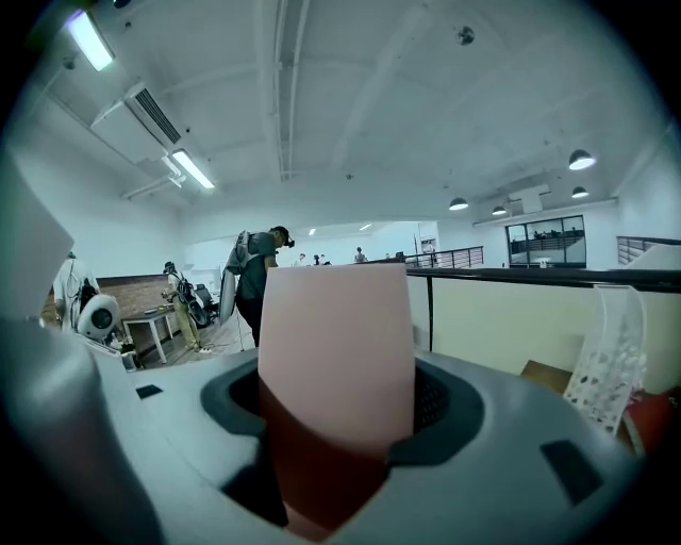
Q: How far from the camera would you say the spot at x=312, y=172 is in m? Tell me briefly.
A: 3.69 m.
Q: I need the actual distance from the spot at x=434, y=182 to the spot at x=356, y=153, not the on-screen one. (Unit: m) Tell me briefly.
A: About 2.70 m apart.
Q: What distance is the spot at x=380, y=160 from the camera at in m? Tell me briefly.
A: 3.37 m.
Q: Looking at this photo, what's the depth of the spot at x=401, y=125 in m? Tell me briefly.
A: Maybe 2.24 m.
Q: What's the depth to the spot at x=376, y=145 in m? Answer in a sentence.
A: The spot at x=376, y=145 sits about 2.84 m away.
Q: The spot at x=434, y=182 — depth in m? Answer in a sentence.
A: It's roughly 4.13 m from the lens.
